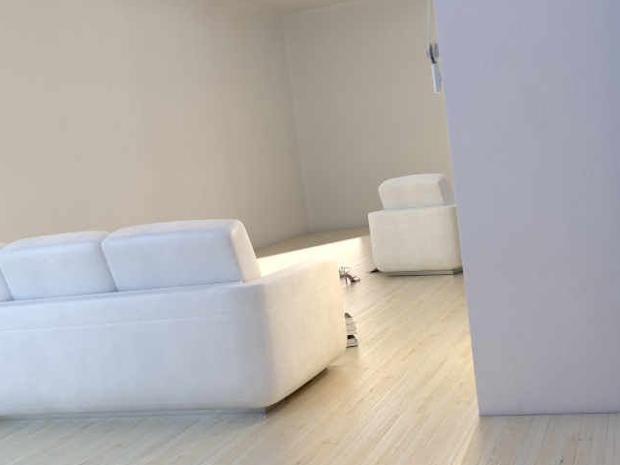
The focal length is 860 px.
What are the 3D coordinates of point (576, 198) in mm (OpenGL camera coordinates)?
(935, 120, -2992)

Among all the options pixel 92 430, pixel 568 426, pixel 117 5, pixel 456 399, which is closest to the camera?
pixel 568 426

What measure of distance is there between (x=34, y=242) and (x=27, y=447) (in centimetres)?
93

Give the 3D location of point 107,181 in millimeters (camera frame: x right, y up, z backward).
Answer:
(-2144, 532, -9216)

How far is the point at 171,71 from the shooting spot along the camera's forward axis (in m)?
10.7

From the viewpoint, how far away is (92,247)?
3816 mm

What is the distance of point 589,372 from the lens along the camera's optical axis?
3038mm

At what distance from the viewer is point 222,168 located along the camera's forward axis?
11.7 metres

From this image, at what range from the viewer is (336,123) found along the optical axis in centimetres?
1419

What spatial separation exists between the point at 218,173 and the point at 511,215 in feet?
28.8

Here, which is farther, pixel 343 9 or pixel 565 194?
pixel 343 9

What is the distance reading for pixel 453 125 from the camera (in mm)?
3119

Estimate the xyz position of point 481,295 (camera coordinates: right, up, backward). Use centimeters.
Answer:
(64, -23, -315)

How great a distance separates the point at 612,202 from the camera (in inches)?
116

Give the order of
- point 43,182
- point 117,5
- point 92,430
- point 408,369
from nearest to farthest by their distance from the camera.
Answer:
point 92,430
point 408,369
point 43,182
point 117,5

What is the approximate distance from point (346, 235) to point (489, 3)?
982 cm

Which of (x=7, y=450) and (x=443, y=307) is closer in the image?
(x=7, y=450)

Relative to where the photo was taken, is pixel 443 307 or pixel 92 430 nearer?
pixel 92 430

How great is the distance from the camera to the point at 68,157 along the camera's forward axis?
8646 millimetres

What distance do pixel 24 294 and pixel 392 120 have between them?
34.0 feet

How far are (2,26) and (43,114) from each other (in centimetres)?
86

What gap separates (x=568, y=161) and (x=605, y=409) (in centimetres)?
90

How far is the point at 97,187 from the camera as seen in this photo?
9036 mm
